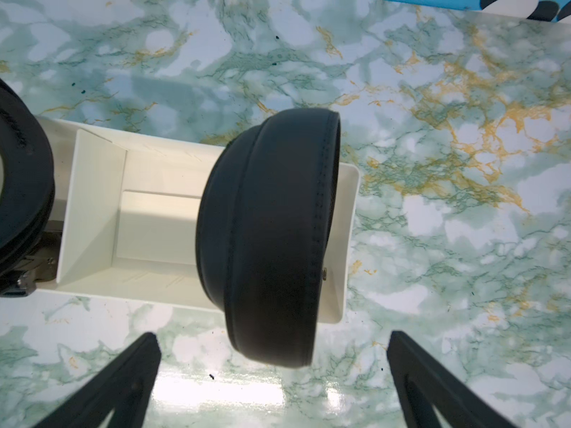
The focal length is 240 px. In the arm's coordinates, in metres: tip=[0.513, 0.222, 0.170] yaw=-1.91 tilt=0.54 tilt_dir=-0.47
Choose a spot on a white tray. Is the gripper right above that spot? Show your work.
White tray: pixel (156, 222)
Where the gripper would land: (267, 346)
Offset right in the image ≈ -0.103 m
Offset up in the image ≈ 0.048 m
Image right, in the arm's axes = (cos(yaw), sin(yaw)) = (cos(-1.91), sin(-1.91)) = (-0.333, -0.943)
Image up, in the arm's axes = (-sin(yaw), cos(yaw)) = (0.943, -0.333)
Move = offset right * image right + offset up * image up = -0.103 * (-0.333, -0.943) + 0.048 * (0.943, -0.333) = (0.080, 0.081) m
Goal = tip + move = (0.513, 0.222) + (0.080, 0.081) = (0.593, 0.303) m
Distance to move = sqrt(0.080^2 + 0.081^2) = 0.114 m
Lined up (within 0.02 m)? 0.114 >= 0.02, so no
